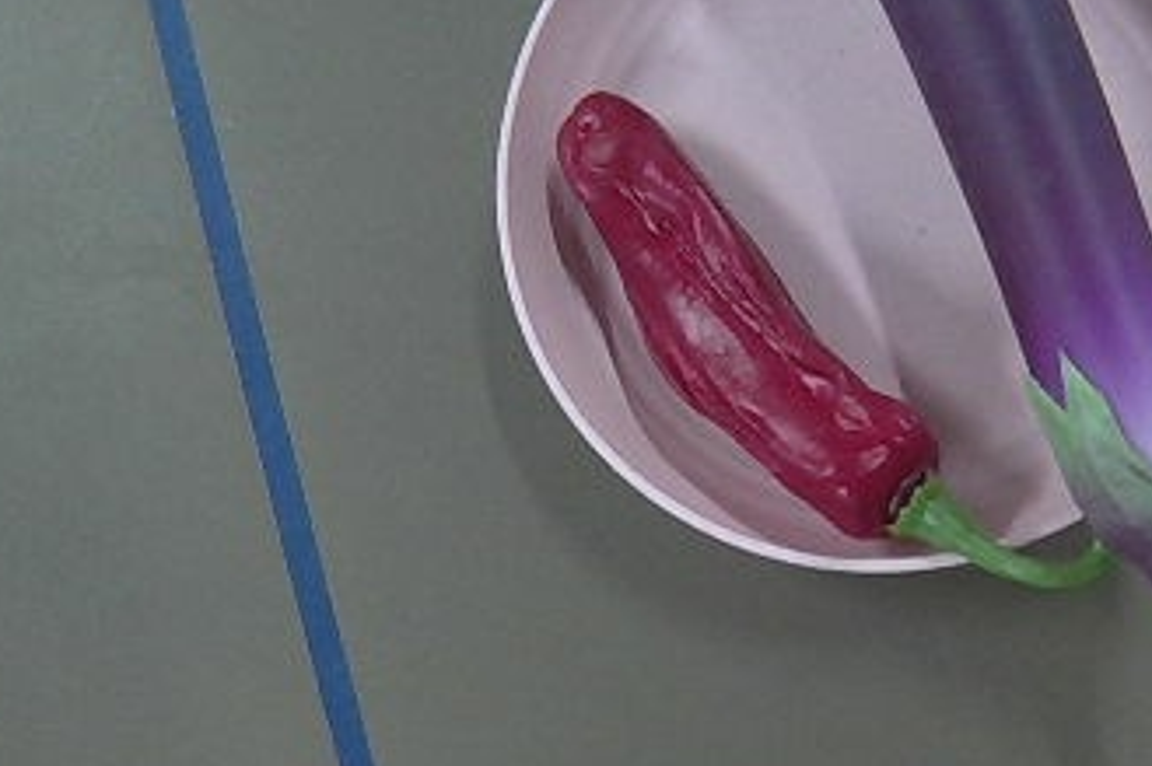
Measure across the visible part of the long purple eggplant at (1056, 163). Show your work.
True size ≈ 3.6 cm
Edges: (967, 201), (1118, 137)
Size in the image = √((1118 − 967)² + (201 − 137)²) = 164 px
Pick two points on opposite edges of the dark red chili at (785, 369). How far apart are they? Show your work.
True size ≈ 15.8 cm
Edges: (558, 150), (990, 568)
Size in the image = √((990 − 558)² + (568 − 150)²) = 601 px
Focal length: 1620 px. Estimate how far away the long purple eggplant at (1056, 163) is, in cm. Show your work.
Depth = focal length × true size / size in the image = 1620 × 3.6 / 164 = 35.6 cm
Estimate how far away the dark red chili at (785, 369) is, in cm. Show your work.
Depth = focal length × true size / size in the image = 1620 × 15.8 / 601 = 42.6 cm
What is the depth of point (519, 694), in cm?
44.8
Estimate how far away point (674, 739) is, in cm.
44.0
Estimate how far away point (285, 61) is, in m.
0.467
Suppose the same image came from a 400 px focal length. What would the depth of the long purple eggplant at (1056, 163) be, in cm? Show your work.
Depth = focal length × true size / size in the image = 400 × 3.6 / 164 = 8.8 cm
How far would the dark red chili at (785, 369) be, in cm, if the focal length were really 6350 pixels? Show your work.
Depth = focal length × true size / size in the image = 6350 × 15.8 / 601 = 166.9 cm
